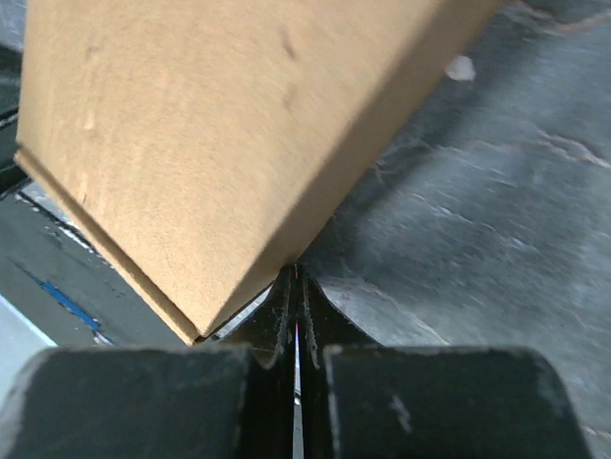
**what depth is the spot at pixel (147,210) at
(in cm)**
10.5 centimeters.

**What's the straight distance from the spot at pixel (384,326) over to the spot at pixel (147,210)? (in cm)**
9.1 centimeters.

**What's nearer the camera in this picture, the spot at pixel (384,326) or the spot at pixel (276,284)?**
The spot at pixel (276,284).

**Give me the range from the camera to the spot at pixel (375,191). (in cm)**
12.6 centimeters.

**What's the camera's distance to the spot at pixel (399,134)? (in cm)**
11.6 centimeters.

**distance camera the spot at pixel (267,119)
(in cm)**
7.9 centimeters.

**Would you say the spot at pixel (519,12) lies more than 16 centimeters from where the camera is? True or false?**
False.

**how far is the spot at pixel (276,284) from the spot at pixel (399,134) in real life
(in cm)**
6.0 centimeters.

